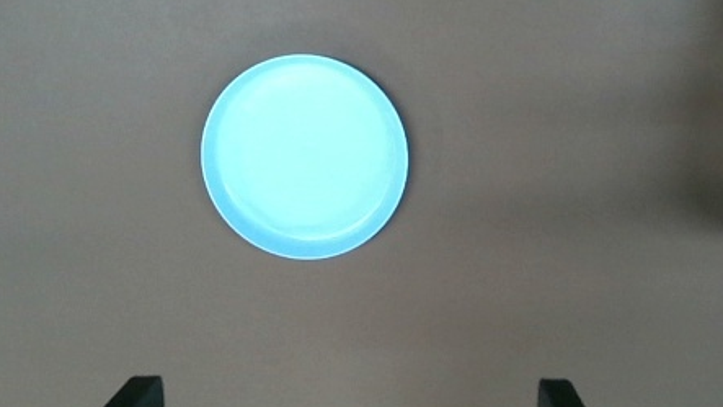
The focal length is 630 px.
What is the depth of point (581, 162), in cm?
58.0
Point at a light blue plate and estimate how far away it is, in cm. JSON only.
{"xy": [304, 144], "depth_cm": 57.8}
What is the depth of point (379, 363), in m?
0.625
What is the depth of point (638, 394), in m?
0.625
